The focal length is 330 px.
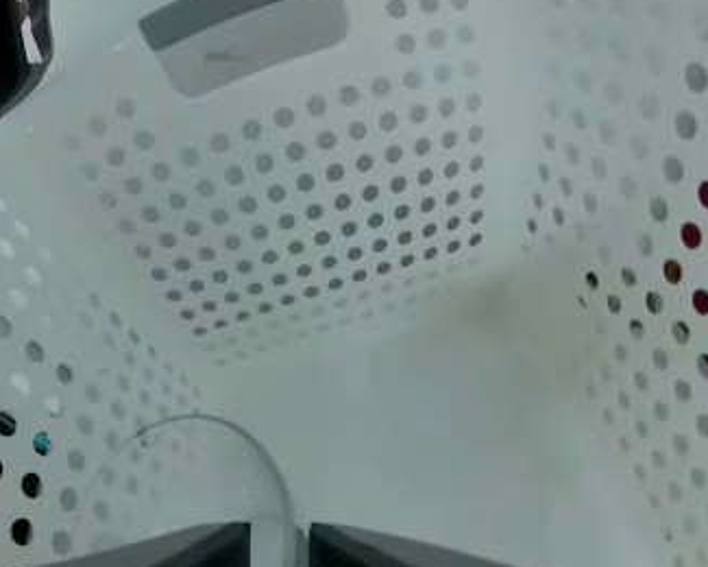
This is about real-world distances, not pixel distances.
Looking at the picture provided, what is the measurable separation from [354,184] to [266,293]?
7.9 cm

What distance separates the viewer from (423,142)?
0.172m

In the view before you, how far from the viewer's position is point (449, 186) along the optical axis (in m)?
0.190

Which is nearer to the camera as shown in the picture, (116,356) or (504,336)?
(116,356)

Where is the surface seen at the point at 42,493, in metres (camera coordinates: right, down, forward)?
(-0.101, 0.065, 0.062)

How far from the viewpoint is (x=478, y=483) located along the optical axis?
17.4 cm

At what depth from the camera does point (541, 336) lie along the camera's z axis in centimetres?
20.4

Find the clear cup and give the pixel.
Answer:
(212, 463)

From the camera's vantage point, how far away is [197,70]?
0.124 metres

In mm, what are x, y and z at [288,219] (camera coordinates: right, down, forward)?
(-33, -34, 174)

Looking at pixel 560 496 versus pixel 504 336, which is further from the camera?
pixel 504 336

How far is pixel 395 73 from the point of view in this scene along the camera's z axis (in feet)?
0.487

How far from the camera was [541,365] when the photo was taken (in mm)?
201

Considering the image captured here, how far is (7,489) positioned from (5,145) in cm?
14.5

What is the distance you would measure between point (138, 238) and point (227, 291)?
0.058m

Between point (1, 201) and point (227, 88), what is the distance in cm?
10.8

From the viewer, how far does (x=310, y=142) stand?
157 millimetres

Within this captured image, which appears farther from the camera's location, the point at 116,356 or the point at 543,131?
the point at 543,131
